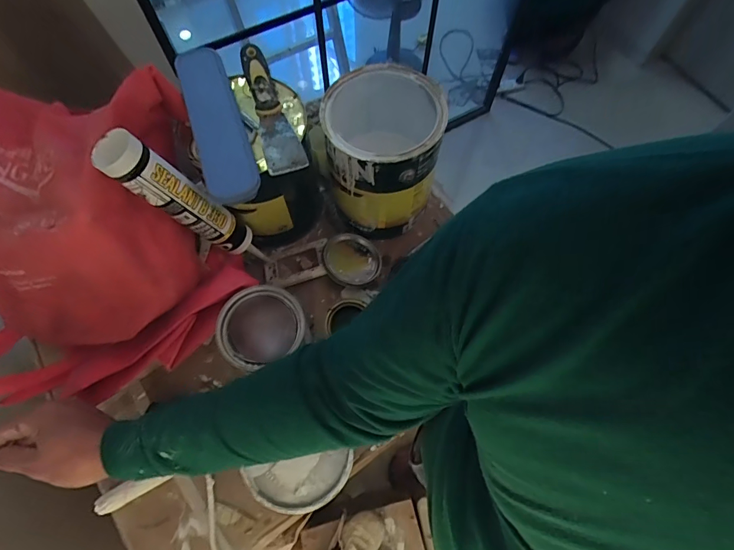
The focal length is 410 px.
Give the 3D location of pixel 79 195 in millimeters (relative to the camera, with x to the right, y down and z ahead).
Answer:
(-283, -78, 405)

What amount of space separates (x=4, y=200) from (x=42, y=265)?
0.094 m

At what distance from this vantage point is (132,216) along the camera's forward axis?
45.6 centimetres

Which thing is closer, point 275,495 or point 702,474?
point 702,474

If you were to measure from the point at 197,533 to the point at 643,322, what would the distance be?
572 millimetres

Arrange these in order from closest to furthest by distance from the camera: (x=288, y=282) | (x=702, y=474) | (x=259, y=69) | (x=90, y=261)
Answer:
1. (x=702, y=474)
2. (x=90, y=261)
3. (x=259, y=69)
4. (x=288, y=282)

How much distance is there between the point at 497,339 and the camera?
0.207 m

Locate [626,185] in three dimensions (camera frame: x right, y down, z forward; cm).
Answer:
(11.2, -3.9, 17.7)

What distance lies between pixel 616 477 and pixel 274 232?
0.535m

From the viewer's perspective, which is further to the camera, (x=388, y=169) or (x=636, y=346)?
(x=388, y=169)

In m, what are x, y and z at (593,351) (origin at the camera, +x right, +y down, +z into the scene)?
(0.098, 0.033, 0.178)

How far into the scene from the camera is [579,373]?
183mm

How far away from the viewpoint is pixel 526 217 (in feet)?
0.655

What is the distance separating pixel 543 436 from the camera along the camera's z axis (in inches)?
8.08

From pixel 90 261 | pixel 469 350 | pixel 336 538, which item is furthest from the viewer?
pixel 336 538

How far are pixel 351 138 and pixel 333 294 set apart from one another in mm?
261

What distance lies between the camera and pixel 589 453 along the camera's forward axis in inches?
7.45

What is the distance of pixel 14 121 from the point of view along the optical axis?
49.6cm

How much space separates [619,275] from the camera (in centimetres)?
17.2

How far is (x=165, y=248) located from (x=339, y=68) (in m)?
1.256

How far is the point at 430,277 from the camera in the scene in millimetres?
256

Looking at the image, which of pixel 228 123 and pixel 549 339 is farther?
pixel 228 123

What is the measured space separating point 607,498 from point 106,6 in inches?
41.51
